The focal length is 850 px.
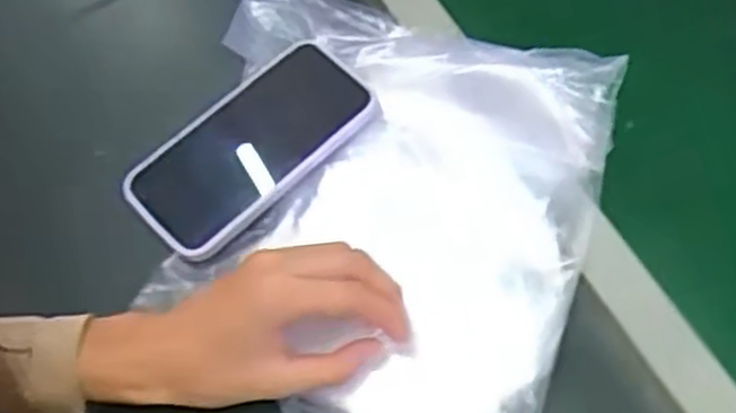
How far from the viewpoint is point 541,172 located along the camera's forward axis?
0.504m

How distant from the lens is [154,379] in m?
0.460

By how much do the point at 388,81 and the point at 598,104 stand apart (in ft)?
0.449

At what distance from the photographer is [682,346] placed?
45.3cm

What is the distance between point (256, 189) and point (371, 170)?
0.226ft

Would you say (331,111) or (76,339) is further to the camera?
(331,111)

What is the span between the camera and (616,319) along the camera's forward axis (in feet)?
1.544

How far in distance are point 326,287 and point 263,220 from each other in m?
0.096

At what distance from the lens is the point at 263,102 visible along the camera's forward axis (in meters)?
0.557

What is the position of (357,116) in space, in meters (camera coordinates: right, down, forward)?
(-0.005, -0.057, 0.541)

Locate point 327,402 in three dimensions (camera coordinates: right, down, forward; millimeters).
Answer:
(-18, 103, 474)

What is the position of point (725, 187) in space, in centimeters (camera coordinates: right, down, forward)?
(23.2, -1.1, 52.6)

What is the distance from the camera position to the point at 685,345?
17.84 inches

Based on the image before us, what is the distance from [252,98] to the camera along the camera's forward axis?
561 mm

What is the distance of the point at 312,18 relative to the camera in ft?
1.871

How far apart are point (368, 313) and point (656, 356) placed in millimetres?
158

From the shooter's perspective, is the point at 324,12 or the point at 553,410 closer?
the point at 553,410

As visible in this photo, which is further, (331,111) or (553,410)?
(331,111)

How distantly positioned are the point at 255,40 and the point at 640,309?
0.296m

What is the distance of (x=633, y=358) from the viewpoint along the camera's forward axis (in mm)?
459

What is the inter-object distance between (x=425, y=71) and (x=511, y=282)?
14.7 cm
